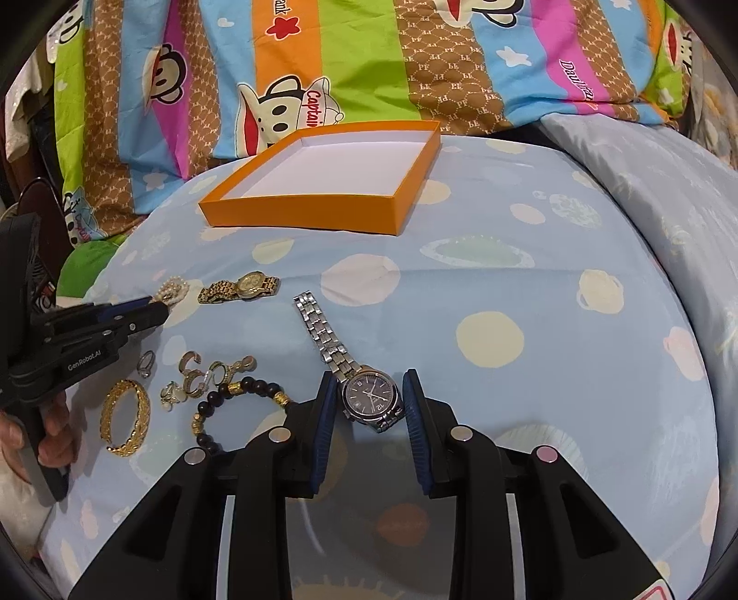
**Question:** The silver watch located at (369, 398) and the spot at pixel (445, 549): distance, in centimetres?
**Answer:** ~7.4 centimetres

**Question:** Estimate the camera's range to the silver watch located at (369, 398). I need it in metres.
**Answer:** ~0.119 metres

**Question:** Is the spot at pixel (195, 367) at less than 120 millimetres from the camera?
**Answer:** no

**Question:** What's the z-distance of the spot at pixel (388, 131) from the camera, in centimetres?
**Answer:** ~31.7 centimetres

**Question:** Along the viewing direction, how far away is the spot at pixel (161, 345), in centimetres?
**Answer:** ~17.2 centimetres

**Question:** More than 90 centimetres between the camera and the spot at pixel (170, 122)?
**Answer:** no

